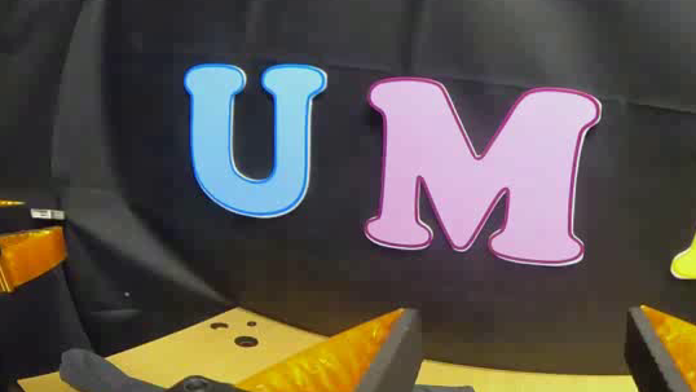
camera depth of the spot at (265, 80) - 0.732 metres
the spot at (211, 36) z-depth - 0.770 metres
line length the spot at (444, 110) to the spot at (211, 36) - 0.515 metres
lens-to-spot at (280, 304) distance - 0.910 metres
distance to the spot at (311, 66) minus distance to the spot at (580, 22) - 0.200 metres
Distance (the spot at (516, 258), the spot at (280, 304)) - 0.540 metres
